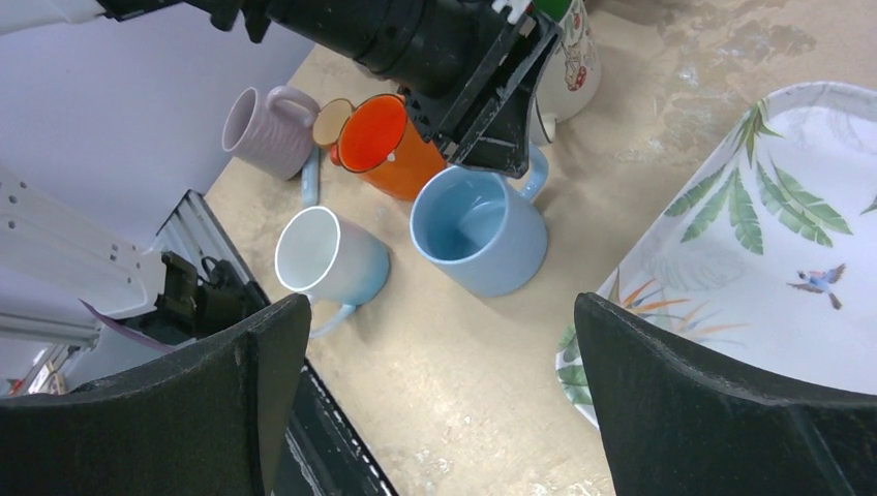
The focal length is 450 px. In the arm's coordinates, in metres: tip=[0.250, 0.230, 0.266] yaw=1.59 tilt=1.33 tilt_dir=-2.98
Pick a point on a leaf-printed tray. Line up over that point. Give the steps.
Leaf-printed tray: at (747, 271)
Spot straight below the gripper: (603, 382)
Error right in the image ≈ 0.112 m
Error up in the image ≈ 0.072 m
Image right, in the arm's axes = (cos(yaw), sin(yaw)) = (cos(1.59), sin(1.59)) = (-0.019, 1.000)
Image up, in the arm's axes = (-sin(yaw), cos(yaw)) = (-1.000, -0.019)
Move = error right × image right + error up × image up = 0.112 × (-0.019, 1.000) + 0.072 × (-1.000, -0.019) = (-0.074, 0.111) m
Goal = tip + move = (0.250, 0.230) + (-0.074, 0.111) = (0.176, 0.341) m
Length of the move = √((-0.074)² + 0.111²) = 0.133 m
Lined up already (within 0.02 m)? 0.133 ≥ 0.02, so no
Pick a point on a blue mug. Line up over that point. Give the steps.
Blue mug: at (494, 266)
Spot straight below the gripper: (603, 382)
Error right in the image ≈ -0.061 m
Error up in the image ≈ 0.088 m
Image right, in the arm's axes = (cos(yaw), sin(yaw)) = (cos(1.59), sin(1.59)) = (-0.019, 1.000)
Image up, in the arm's axes = (-sin(yaw), cos(yaw)) = (-1.000, -0.019)
Move = error right × image right + error up × image up = -0.061 × (-0.019, 1.000) + 0.088 × (-1.000, -0.019) = (-0.087, -0.063) m
Goal = tip + move = (0.250, 0.230) + (-0.087, -0.063) = (0.163, 0.167) m
Length of the move = √((-0.087)² + (-0.063)²) = 0.107 m
Lined up already (within 0.02 m)? 0.107 ≥ 0.02, so no
